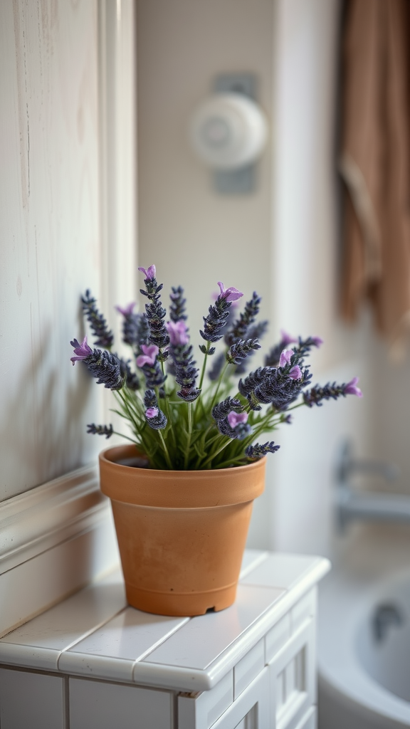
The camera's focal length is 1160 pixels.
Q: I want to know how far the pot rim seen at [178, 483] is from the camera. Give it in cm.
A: 99.7 centimeters.
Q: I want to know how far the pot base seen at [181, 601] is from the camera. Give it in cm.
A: 103.3 centimeters.
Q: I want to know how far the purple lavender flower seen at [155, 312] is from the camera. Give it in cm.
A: 96.3 centimeters.
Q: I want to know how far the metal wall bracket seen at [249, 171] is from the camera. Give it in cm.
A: 159.6 centimeters.
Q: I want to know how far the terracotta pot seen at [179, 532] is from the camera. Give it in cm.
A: 101.0 centimeters.
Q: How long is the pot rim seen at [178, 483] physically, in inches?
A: I make the pot rim seen at [178, 483] about 5.5 inches.
